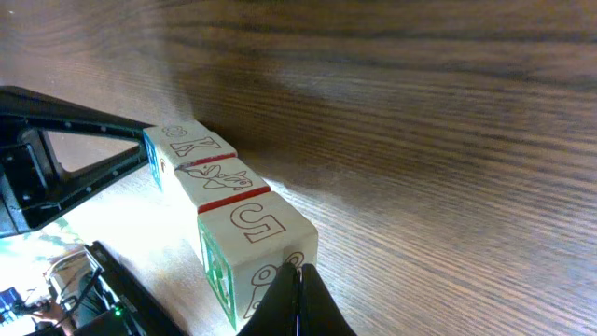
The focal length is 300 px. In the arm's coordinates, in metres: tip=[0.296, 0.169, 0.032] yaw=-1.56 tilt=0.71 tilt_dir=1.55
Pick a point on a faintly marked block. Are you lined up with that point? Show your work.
Faintly marked block: pixel (257, 234)
Spot straight below the gripper: (362, 221)
Offset right in the picture ≈ -0.012 m
Offset up in the picture ≈ 0.013 m, ignoring height (the point only appears below the landing spot because of the viewpoint)
Picture right, in the arm's axes = (cos(yaw), sin(yaw)) = (cos(-1.56), sin(-1.56)) = (0.011, -1.000)
Picture up, in the arm's axes = (-sin(yaw), cos(yaw)) = (1.000, 0.011)
Move = offset right × picture right + offset up × picture up = -0.012 × (0.011, -1.000) + 0.013 × (1.000, 0.011) = (0.013, 0.012) m
Goal = tip + move = (0.296, 0.169) + (0.013, 0.012) = (0.309, 0.181) m
Distance to move = √(0.013² + 0.012²) = 0.018 m
Lined up (within 0.02 m)? 0.018 < 0.02, so yes
